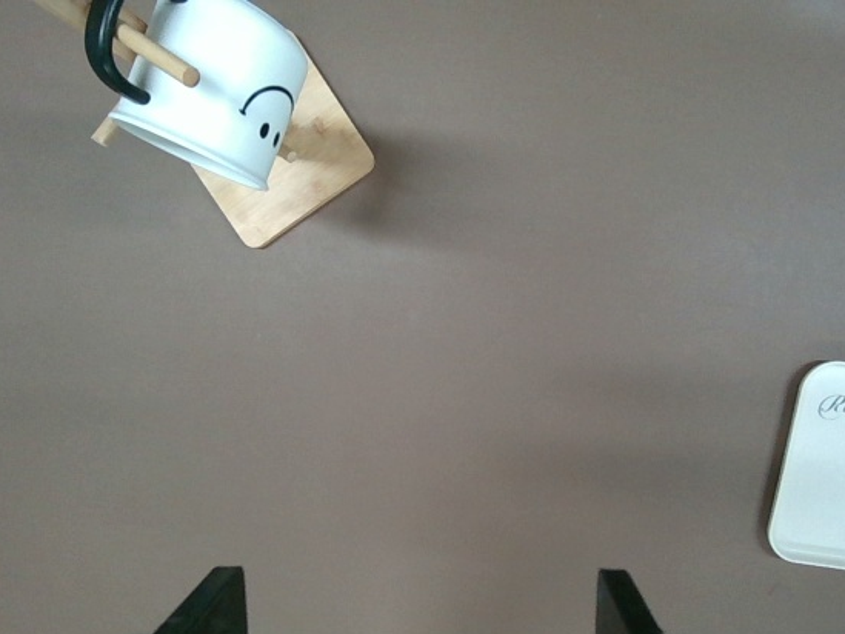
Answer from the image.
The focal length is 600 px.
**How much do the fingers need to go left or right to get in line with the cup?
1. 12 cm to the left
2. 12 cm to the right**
1

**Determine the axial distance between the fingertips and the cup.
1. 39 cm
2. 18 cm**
2

